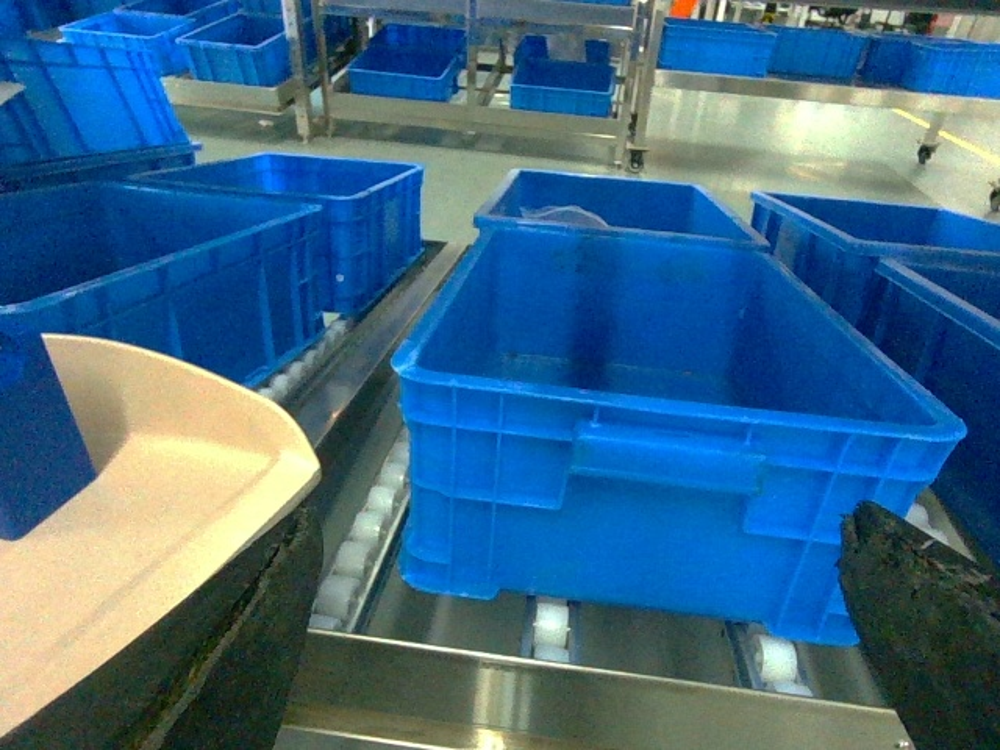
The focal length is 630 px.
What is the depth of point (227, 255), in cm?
59.2
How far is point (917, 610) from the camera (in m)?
0.083
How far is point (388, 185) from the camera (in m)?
0.923
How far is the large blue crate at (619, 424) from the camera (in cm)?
34.6
